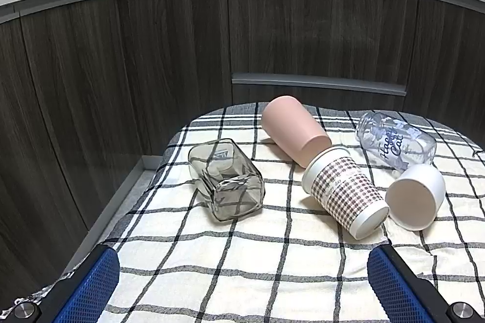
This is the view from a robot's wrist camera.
Tell me how wide the patterned paper cup seen at <338, 184> is. Measure in centimetres. Leave out the unit. Answer: 5.8
How far is the white cup seen at <414, 197> from where the picture was taken? Measure in centimetres. Leave out the unit. Answer: 30.3
What's the camera depth reading for the patterned paper cup seen at <338, 184>? Measure in centimetres. Leave out the unit. Answer: 31.6
